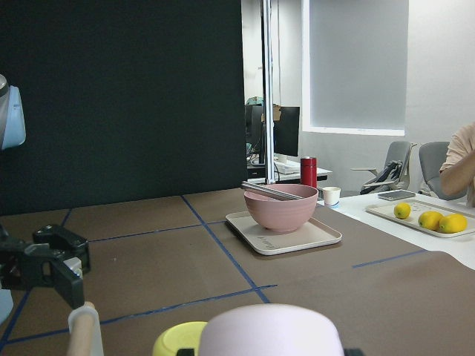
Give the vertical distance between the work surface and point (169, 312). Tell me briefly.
It's 0.0 cm up.
